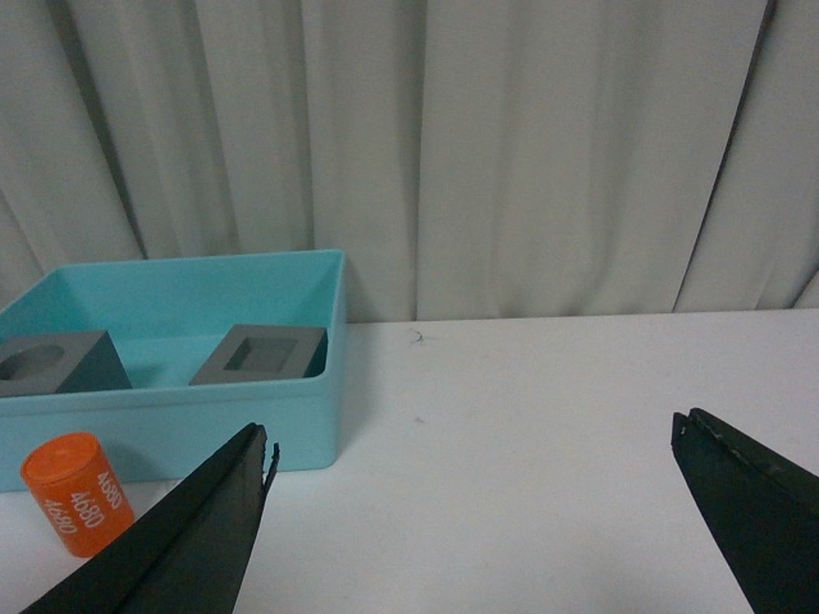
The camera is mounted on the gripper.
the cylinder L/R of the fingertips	Left
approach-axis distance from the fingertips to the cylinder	154 mm
